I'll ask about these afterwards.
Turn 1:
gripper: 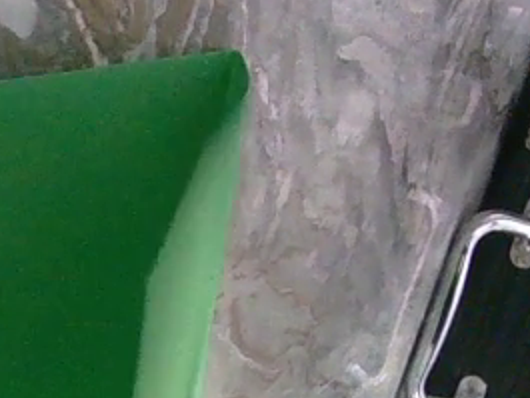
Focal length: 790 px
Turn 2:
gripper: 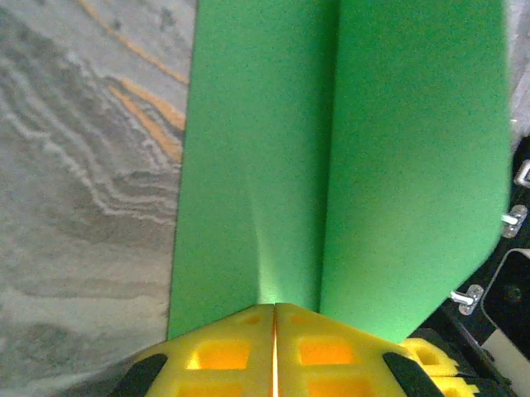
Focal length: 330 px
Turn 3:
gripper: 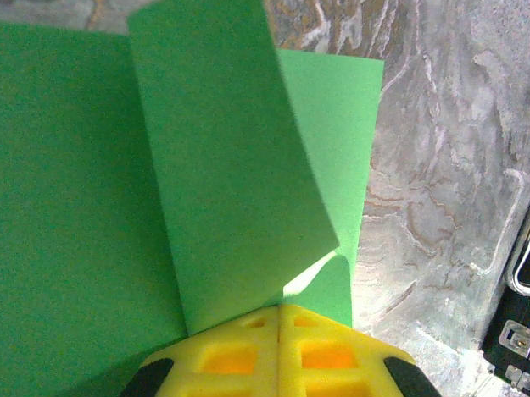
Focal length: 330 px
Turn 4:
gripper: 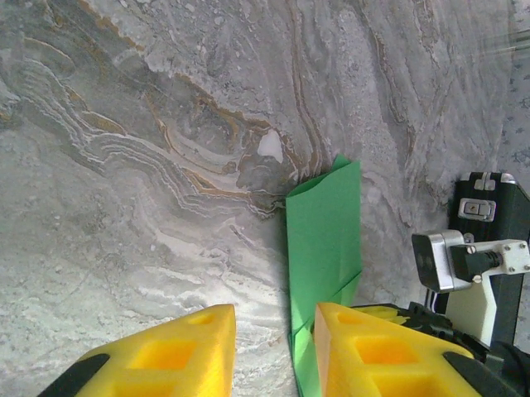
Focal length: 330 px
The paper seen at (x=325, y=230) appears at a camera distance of two hundred thirty-six millimetres.
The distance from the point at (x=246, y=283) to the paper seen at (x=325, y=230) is seventy-four millimetres.
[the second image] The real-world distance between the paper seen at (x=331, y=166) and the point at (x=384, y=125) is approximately seventeen millimetres.
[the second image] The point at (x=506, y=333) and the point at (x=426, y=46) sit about one hundred fifty-seven millimetres from each other.
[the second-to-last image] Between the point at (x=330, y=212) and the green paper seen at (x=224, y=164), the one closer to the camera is the green paper seen at (x=224, y=164).
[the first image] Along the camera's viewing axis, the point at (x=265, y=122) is one hundred fifty-nine millimetres out.
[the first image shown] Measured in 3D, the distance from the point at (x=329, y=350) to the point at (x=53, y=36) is one hundred seventy-five millimetres.
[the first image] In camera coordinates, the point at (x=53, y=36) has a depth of ninety-seven millimetres.
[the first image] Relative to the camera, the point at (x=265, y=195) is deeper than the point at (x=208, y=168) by thirty-six millimetres.
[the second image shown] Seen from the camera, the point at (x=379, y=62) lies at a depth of seventy-one millimetres.
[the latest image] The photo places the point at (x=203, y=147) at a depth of one hundred sixty-three millimetres.
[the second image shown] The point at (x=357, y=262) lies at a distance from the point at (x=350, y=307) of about nineteen millimetres.
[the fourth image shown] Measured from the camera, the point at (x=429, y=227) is three hundred ninety millimetres away.
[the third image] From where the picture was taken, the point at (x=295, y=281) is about ninety-one millimetres away.
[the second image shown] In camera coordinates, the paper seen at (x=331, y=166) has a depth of eighty-eight millimetres.
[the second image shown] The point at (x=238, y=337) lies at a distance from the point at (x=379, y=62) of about sixty-eight millimetres.
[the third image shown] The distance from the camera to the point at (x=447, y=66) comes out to one hundred twelve millimetres.
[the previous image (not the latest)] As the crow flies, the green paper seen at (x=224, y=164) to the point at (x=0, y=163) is thirty-four millimetres.
